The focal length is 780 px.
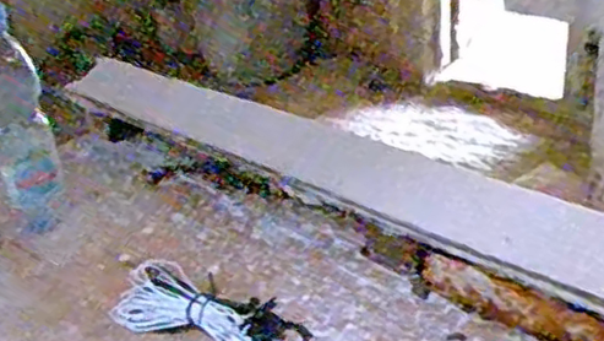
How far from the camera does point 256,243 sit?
77.2 centimetres

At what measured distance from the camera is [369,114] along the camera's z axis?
2.905 metres

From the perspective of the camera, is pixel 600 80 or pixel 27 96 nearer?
pixel 27 96

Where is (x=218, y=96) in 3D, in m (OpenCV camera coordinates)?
(-0.122, -0.108, 1.134)

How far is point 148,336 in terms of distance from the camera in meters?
0.620

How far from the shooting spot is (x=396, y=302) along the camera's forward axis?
0.679 meters

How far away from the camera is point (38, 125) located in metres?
0.776

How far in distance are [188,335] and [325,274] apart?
158 millimetres

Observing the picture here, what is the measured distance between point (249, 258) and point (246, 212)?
0.250 ft

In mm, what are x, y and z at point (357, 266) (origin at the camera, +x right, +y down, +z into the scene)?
(51, 89, 723)

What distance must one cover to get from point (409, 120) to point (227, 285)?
7.490 feet

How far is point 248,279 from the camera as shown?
2.377ft

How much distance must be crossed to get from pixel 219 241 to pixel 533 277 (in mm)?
314

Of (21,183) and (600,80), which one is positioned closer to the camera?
(21,183)

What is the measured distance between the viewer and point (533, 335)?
62.5 cm

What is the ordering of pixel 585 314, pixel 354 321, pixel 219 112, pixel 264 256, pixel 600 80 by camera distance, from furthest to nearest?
pixel 600 80 → pixel 219 112 → pixel 264 256 → pixel 354 321 → pixel 585 314

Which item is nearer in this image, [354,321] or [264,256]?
[354,321]

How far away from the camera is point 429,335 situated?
0.639 meters

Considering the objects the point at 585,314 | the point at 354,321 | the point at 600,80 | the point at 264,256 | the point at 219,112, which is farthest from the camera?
the point at 600,80

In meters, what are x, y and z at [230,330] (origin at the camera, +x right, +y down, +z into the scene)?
(-0.055, 0.125, 0.602)

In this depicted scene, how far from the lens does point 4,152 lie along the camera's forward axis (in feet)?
2.514

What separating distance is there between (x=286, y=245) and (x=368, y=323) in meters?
0.143

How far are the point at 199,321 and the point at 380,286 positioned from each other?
0.174 m
